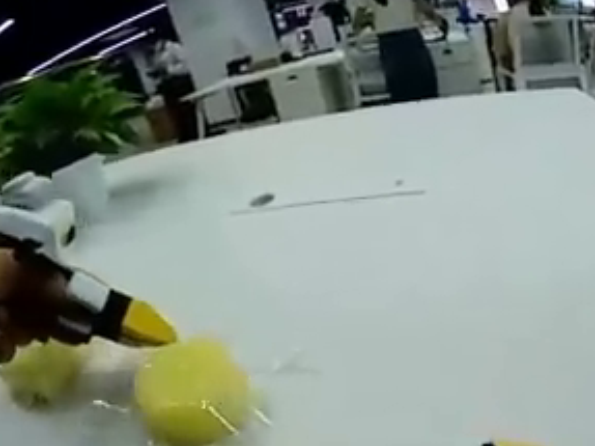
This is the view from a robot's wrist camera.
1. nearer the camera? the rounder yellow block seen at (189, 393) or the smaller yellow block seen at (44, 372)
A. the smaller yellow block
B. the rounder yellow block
B.
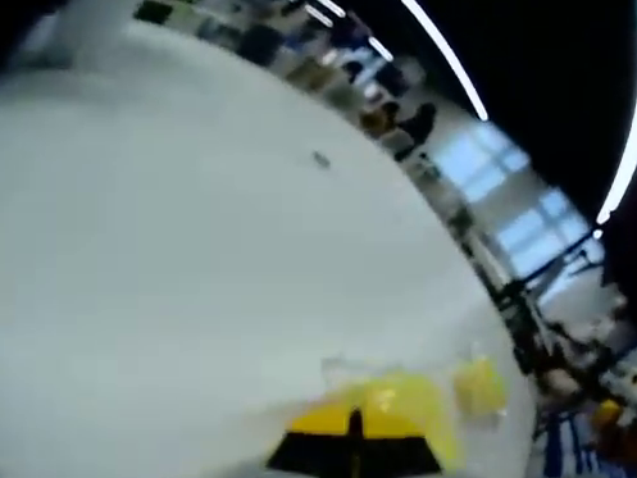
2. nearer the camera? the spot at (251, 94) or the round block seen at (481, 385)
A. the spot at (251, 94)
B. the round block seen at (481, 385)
B.
